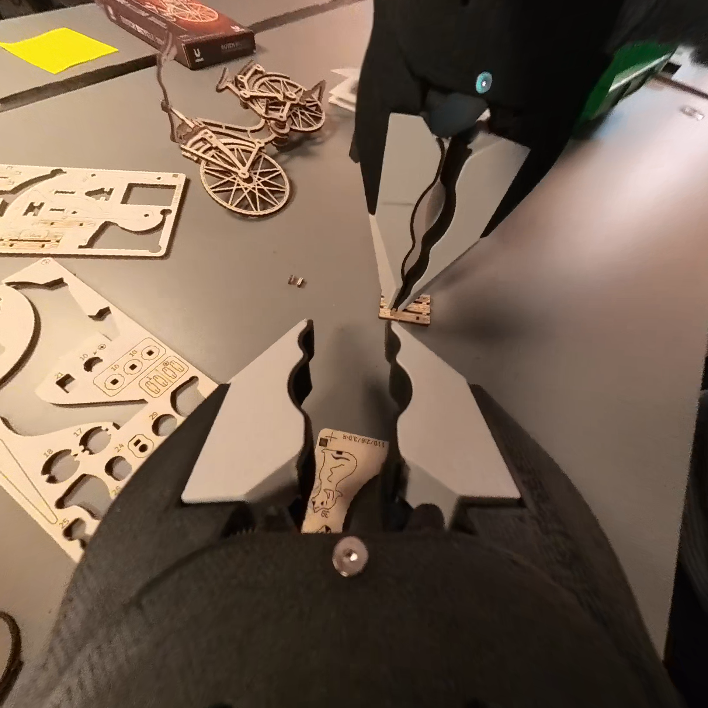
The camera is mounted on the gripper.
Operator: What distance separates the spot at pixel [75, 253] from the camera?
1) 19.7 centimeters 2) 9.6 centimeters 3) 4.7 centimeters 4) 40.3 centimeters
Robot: 1
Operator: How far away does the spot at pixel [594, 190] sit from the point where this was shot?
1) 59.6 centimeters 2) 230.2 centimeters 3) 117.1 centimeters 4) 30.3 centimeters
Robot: 4
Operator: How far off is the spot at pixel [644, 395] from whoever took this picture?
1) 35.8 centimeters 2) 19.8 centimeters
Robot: 2
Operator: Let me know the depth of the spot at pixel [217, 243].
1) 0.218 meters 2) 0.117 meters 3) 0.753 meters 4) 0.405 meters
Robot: 1
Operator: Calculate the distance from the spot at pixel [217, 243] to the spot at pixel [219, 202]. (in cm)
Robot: 3.2 centimeters
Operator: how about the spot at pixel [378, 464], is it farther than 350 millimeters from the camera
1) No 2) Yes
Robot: 1
